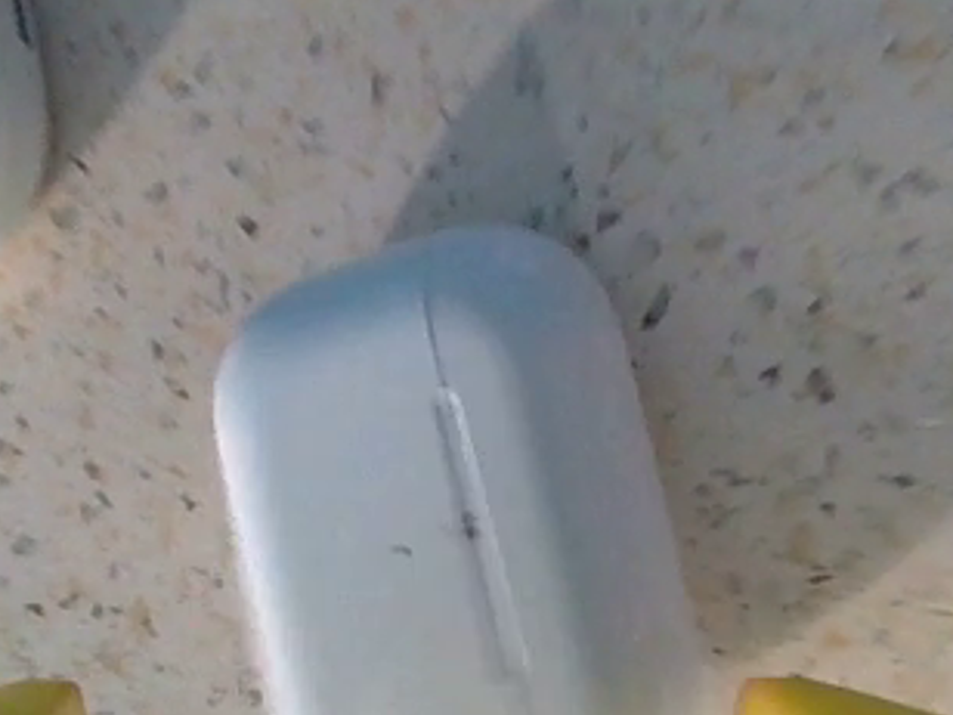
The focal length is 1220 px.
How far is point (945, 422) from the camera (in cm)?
11.5
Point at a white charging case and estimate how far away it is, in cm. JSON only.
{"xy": [459, 530], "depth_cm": 11.2}
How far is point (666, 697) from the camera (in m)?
0.109
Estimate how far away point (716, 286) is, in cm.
12.5
